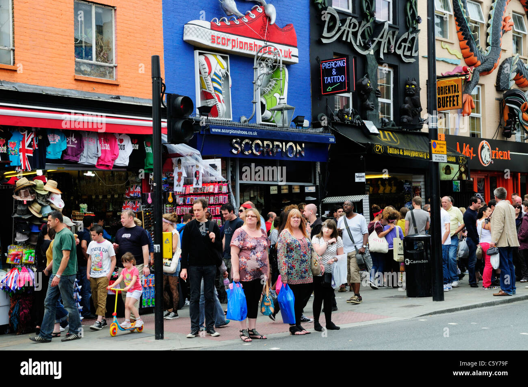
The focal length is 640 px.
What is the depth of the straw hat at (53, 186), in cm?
1157.8
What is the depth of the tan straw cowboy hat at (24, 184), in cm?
1110.2
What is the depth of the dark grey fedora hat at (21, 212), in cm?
1110.9
